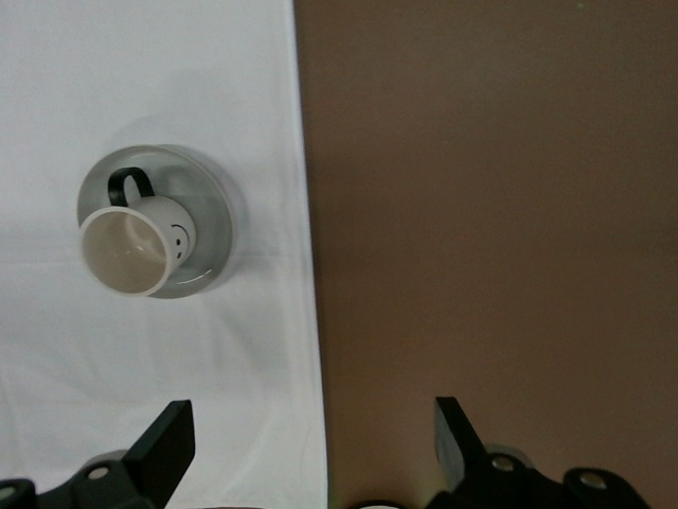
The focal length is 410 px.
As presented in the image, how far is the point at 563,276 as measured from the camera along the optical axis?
1.606 feet

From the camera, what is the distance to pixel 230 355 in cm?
54.9

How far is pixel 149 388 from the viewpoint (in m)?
0.57

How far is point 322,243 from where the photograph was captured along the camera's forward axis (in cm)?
49.3

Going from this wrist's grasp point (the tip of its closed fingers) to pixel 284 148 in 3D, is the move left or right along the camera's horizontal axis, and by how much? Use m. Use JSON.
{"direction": "left", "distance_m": 0.053}

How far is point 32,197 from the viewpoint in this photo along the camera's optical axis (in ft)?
1.62

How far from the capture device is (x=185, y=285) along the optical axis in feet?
1.67

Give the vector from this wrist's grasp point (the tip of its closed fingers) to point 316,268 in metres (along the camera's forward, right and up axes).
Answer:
(0.340, -0.021, 0.044)

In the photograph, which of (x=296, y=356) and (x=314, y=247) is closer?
(x=314, y=247)

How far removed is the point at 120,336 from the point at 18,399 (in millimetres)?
203

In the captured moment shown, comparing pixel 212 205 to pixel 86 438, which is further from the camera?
pixel 86 438

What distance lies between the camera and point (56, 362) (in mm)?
568

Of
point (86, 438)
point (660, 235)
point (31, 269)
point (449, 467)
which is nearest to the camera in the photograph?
point (449, 467)

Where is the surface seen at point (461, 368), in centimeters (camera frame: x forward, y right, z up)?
(53.8, 15.7, -14.8)

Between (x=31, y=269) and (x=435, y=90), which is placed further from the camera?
(x=31, y=269)

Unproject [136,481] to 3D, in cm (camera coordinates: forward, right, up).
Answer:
(11.1, -5.6, -6.1)

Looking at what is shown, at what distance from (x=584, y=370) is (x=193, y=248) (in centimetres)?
52.0

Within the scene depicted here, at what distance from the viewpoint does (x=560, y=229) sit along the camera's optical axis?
0.47 meters

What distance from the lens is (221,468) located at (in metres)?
0.61

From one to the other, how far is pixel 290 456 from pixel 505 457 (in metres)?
0.56

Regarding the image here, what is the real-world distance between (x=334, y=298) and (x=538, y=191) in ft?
0.88

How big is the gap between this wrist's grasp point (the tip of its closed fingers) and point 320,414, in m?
0.44

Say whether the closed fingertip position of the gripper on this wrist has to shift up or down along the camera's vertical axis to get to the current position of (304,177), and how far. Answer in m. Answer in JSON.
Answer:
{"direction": "up", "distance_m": 0.149}

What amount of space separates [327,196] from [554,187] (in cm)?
25.5

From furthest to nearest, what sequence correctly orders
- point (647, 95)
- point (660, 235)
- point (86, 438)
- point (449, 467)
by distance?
point (86, 438) > point (660, 235) > point (647, 95) > point (449, 467)

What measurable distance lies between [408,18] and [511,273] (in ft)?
1.00

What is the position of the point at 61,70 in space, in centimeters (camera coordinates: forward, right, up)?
(44.5, -30.7, 20.3)
